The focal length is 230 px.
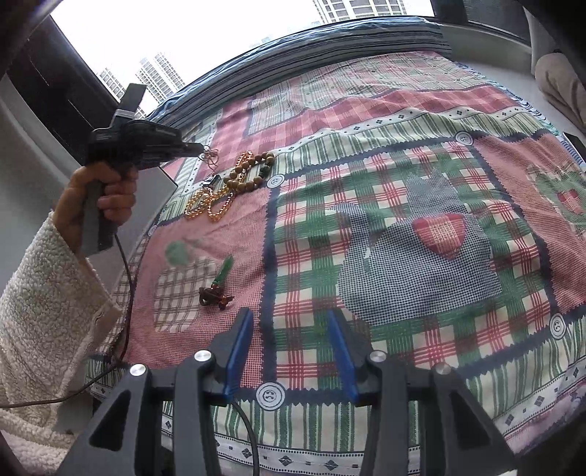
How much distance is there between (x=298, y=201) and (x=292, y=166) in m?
0.069

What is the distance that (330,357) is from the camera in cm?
14.6

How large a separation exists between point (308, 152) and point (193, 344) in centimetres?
26.1

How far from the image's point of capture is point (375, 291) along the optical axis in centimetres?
15.4

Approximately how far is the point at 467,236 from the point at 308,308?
140 mm

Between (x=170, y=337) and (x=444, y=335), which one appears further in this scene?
(x=170, y=337)

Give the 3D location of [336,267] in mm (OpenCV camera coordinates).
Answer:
(38, 11, 182)

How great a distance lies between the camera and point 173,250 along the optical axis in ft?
0.947

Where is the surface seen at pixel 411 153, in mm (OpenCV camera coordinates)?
(136, -111, 207)

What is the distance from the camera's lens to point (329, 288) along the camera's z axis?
172 millimetres

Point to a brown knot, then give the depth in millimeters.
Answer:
(212, 297), 202 millimeters

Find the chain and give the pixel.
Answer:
[211, 155]

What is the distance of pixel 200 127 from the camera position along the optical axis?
0.536 metres

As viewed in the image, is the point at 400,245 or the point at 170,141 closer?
the point at 400,245

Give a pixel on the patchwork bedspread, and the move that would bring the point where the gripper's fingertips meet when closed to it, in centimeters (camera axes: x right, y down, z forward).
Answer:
[403,256], offset (8.8, -3.4, 3.1)

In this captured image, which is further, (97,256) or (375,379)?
(97,256)

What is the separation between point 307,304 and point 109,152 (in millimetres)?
243

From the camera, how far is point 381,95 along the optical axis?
0.282 m

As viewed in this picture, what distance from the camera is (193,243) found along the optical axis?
0.906 ft

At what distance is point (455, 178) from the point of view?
0.171 m
